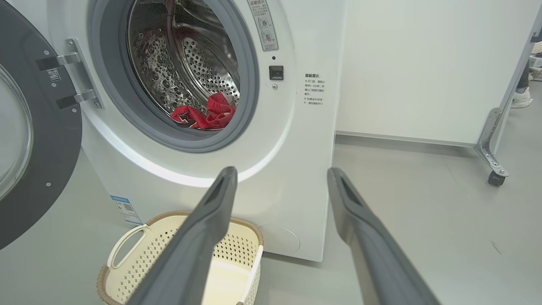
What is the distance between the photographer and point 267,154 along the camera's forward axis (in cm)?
40.1

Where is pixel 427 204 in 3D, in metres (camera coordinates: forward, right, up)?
(0.681, 0.468, -0.157)

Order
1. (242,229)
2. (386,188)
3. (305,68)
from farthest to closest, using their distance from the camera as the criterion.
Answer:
(386,188) → (242,229) → (305,68)

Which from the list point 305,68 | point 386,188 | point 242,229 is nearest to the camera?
point 305,68

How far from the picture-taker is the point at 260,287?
493mm

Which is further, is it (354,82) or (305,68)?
(354,82)

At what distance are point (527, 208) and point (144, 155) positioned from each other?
104.5 cm

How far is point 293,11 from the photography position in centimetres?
26.6

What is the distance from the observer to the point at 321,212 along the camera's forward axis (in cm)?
43.0

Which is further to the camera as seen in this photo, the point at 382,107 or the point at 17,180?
the point at 382,107

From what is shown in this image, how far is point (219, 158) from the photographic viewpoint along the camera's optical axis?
442 mm

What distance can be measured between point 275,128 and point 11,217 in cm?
44.2

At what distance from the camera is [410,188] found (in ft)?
2.43

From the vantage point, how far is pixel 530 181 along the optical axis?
2.424 ft

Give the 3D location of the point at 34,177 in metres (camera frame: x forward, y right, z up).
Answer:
(0.367, -0.390, -0.041)

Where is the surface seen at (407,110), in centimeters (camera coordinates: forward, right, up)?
(84.6, 50.3, 15.6)

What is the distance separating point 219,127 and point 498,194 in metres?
0.87

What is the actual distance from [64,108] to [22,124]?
6.3 centimetres

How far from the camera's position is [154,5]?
1.808ft

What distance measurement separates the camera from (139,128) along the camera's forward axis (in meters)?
0.44

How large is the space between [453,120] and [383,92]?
27.5 cm

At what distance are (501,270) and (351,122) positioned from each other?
61.8 centimetres
